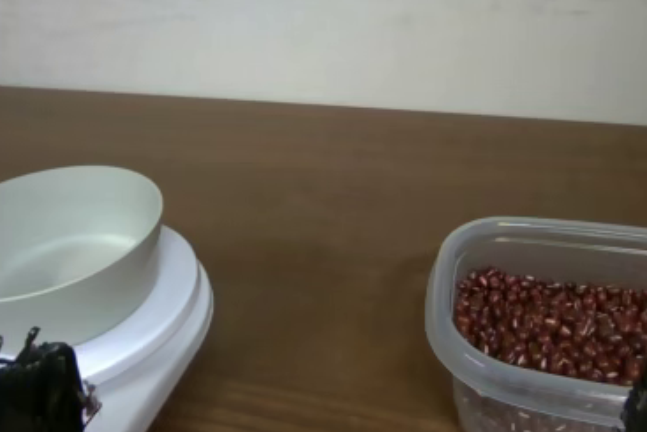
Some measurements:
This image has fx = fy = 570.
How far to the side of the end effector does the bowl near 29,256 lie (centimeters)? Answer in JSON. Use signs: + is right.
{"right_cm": -19.8}
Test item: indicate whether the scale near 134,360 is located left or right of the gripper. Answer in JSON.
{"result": "left"}
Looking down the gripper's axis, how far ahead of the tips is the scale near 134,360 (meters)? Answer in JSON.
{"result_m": 0.143}
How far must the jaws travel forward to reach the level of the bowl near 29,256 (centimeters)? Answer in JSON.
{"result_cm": 20.9}
